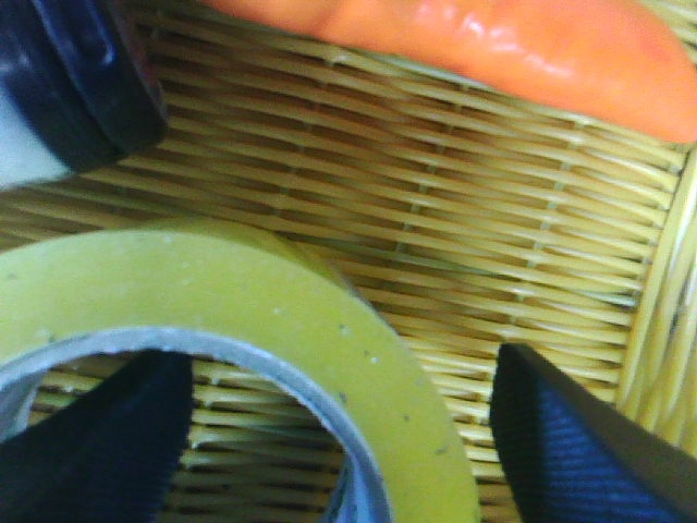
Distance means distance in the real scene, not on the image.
The estimated distance from pixel [577, 423] to pixel [184, 380] is seven centimetres.
The estimated distance from pixel [78, 196] to pixel [514, 227] is eleven centimetres.
The estimated distance from pixel [196, 123] to pixel [480, 58] is seven centimetres.
Pixel [480, 58] is at a depth of eleven centimetres.
Of pixel [514, 227] and pixel [602, 404], the one with the larger depth is pixel [514, 227].
